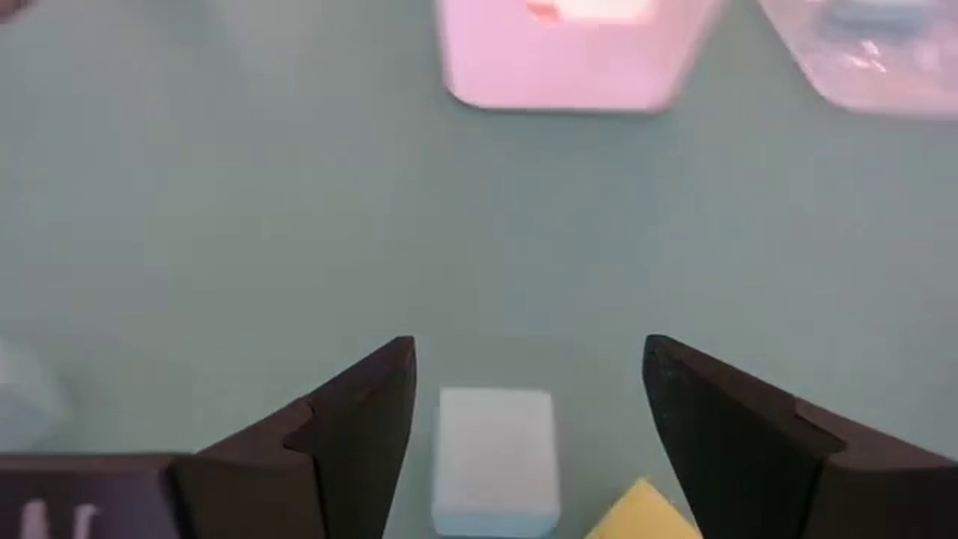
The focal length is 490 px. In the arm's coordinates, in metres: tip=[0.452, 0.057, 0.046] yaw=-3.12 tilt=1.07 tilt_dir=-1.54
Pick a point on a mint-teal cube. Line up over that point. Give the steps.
Mint-teal cube: at (494, 457)
Going straight down, the gripper lands at: (520, 410)
Gap right in the image ≈ -0.006 m
Gap up in the image ≈ -0.013 m
Image right, in the arm's axes = (cos(yaw), sin(yaw)) = (cos(-3.12), sin(-3.12)) = (-1.000, -0.022)
Image up, in the arm's axes = (-sin(yaw), cos(yaw)) = (0.022, -1.000)
Move = gap right · image right + gap up · image up = -0.006 · (-1.000, -0.022) + (-0.013) · (0.022, -1.000) = (0.006, 0.013) m
Goal = tip + move = (0.452, 0.057) + (0.006, 0.013) = (0.458, 0.070) m
Length of the move = √(0.006² + 0.013²) = 0.014 m
Lined up before the move (within 0.02 m)? 0.014 < 0.02, so yes
